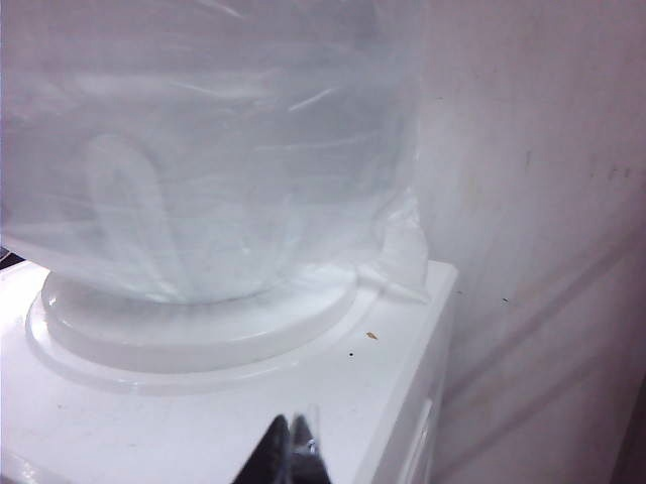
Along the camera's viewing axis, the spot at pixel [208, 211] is 18 centimeters out.
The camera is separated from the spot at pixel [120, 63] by 15 centimeters.
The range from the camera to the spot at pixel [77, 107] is 15 centimeters.
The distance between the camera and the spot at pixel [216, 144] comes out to 17 centimeters.
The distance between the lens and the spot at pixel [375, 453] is 19 centimeters.
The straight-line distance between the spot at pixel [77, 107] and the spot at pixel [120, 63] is 2 centimeters.
